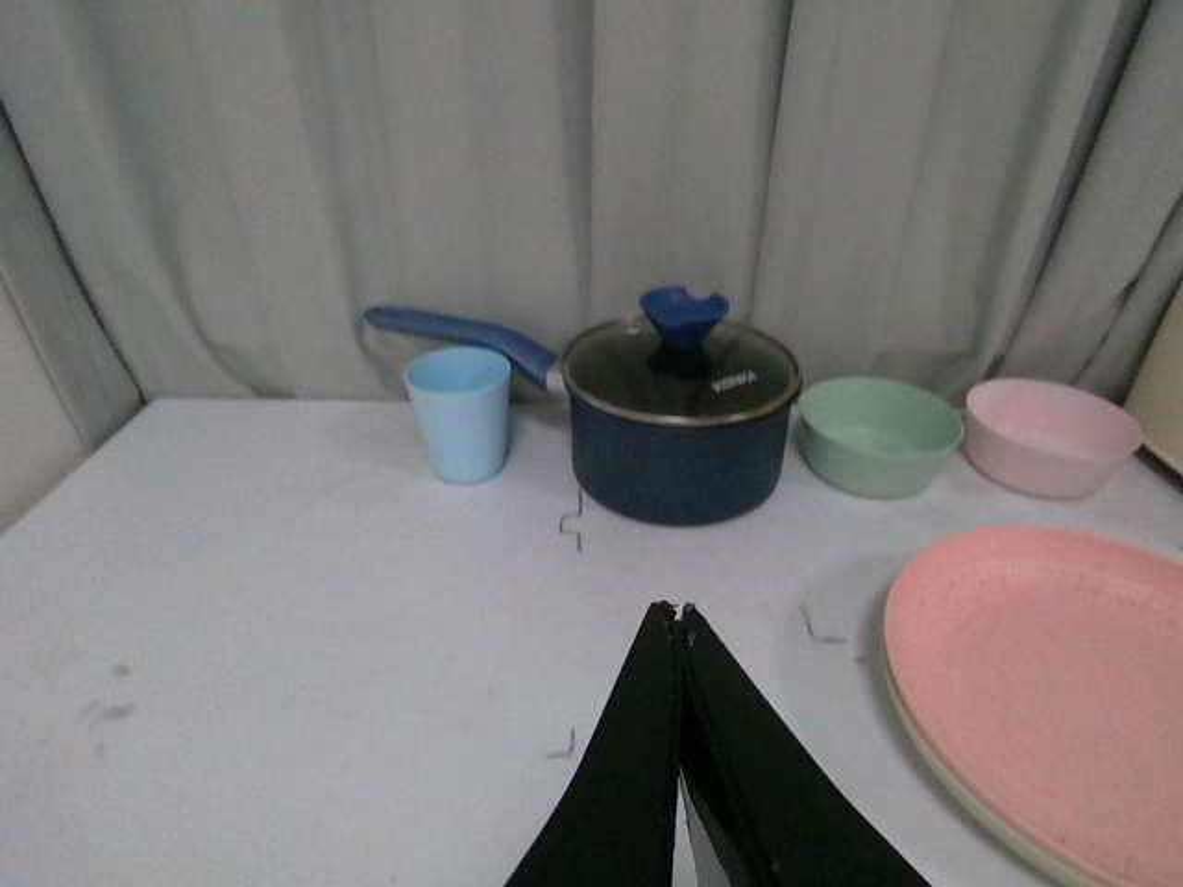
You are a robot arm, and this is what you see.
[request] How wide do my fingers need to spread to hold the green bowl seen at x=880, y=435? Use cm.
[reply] 11.3 centimetres
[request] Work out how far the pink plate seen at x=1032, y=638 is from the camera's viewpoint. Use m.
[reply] 0.412 metres
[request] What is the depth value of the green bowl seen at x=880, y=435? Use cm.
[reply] 60.2 centimetres
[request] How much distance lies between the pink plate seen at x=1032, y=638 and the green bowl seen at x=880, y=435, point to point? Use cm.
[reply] 22.5 centimetres
